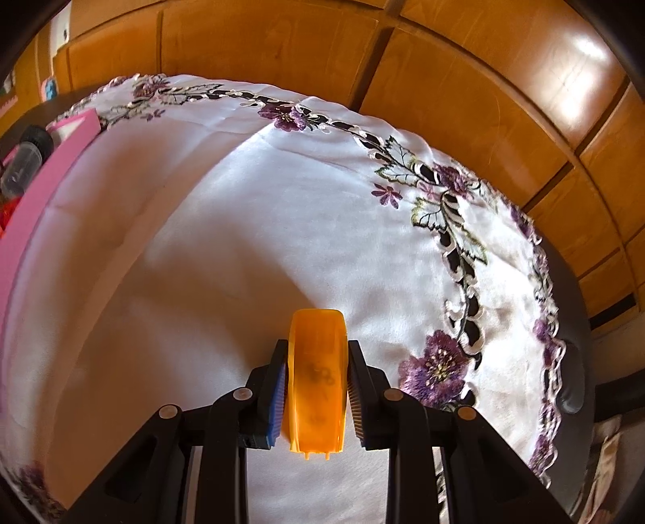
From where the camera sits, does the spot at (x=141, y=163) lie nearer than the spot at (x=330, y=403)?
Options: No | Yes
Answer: No
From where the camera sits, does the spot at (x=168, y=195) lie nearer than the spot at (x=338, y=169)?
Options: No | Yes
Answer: Yes
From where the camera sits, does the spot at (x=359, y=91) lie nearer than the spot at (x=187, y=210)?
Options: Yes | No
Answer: No
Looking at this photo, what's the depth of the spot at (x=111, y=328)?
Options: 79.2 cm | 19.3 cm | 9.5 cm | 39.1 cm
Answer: 9.5 cm
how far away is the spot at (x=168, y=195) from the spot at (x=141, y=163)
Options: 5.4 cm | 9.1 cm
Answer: 5.4 cm
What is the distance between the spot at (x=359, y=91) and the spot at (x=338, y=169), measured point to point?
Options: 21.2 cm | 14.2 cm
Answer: 21.2 cm
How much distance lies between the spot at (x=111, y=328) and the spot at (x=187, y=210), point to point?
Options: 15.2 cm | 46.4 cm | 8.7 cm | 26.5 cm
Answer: 8.7 cm
